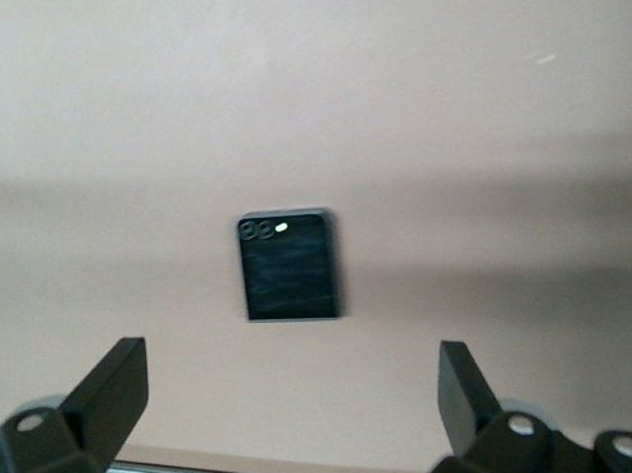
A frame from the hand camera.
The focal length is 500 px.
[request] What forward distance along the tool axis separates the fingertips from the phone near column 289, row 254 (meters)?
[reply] approx. 0.212 m
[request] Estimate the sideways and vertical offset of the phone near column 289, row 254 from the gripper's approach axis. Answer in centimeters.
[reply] left 1.8 cm, then down 2.7 cm
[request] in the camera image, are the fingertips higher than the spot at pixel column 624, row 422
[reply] yes
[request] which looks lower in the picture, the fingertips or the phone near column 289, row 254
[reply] the fingertips
